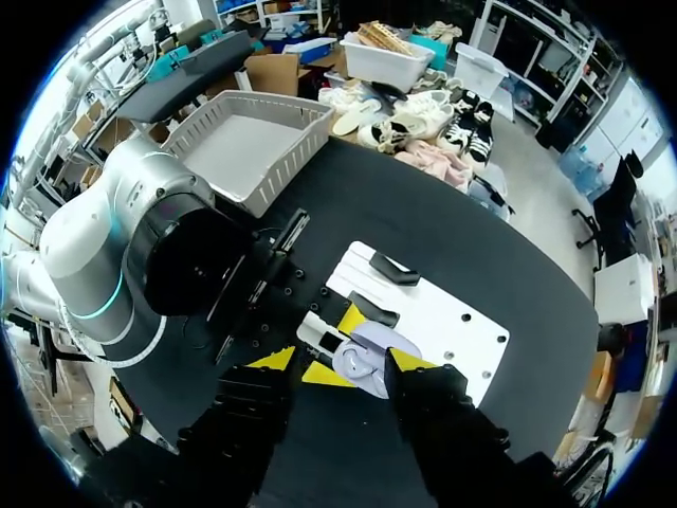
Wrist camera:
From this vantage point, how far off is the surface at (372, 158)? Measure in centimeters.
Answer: 38.3 cm
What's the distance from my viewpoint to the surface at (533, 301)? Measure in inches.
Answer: 11.7 in
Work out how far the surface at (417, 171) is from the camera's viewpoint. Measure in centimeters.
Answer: 37.4 cm
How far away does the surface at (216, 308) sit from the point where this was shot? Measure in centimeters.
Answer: 13.7 cm
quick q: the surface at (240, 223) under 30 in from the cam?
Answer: yes
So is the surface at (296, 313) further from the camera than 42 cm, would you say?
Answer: no
